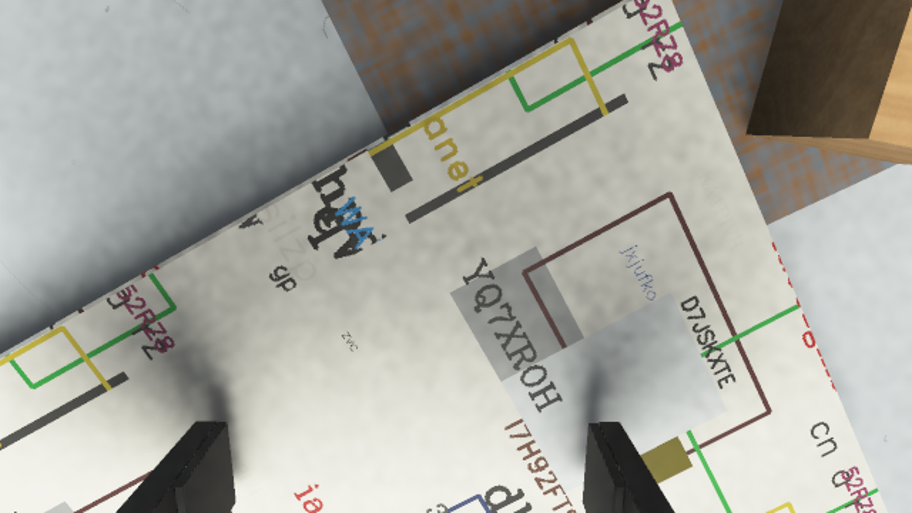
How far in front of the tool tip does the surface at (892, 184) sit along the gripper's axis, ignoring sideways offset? 4.3 cm
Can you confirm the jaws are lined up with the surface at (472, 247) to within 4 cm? no
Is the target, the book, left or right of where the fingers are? right
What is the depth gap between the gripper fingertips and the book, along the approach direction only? 1.0 cm
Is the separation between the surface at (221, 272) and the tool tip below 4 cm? no
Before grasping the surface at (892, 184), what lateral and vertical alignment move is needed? right 14.1 cm, up 6.3 cm
